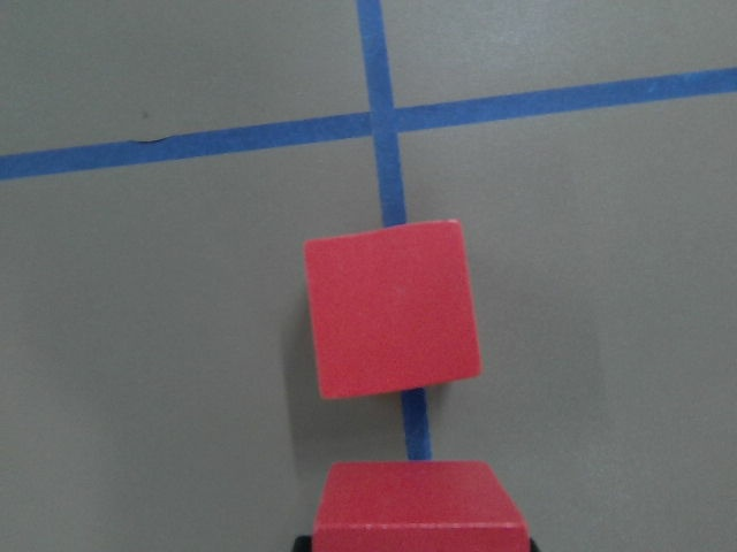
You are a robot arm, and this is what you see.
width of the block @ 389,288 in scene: 2.0 inches
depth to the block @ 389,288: 6.6 inches
